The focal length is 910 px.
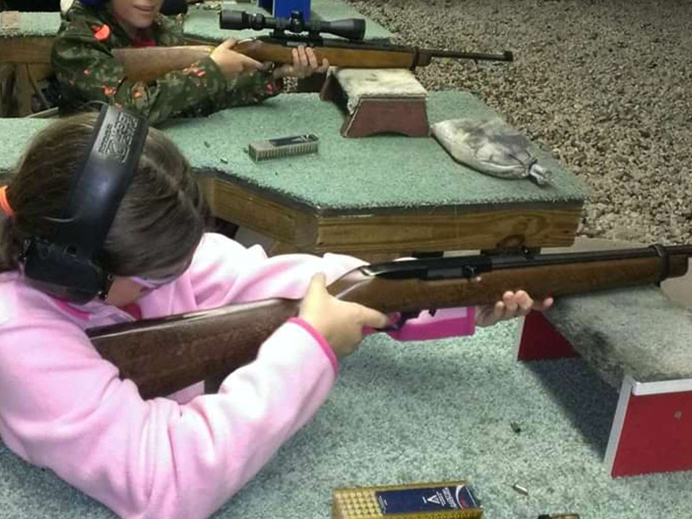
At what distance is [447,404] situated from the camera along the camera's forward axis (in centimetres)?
172

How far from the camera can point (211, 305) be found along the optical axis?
173 centimetres

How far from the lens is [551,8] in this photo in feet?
25.1

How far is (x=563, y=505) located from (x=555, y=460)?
4.6 inches

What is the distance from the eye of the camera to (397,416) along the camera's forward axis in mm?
1675

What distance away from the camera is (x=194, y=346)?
140cm

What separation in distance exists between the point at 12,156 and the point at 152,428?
146cm

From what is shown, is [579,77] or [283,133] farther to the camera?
[579,77]

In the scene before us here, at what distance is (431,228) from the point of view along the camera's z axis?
8.15ft

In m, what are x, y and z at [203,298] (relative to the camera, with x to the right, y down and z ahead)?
(-0.27, 0.07, 1.74)

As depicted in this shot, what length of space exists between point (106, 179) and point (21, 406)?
359 mm

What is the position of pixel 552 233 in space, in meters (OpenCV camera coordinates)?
(0.58, -0.07, 2.58)

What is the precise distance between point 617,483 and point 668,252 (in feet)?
1.56

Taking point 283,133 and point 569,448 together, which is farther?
point 283,133

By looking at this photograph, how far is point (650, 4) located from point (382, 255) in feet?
21.1

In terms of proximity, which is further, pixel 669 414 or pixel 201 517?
pixel 669 414

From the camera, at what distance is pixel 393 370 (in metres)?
1.81

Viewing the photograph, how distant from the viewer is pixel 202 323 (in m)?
1.40

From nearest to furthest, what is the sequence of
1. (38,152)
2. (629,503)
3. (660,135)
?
(38,152)
(629,503)
(660,135)

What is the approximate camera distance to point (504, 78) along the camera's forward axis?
5.97m

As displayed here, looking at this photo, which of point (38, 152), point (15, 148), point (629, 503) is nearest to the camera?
point (38, 152)

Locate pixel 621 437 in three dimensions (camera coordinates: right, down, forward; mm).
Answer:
(463, 299, 1549)

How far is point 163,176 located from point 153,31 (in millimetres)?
1973
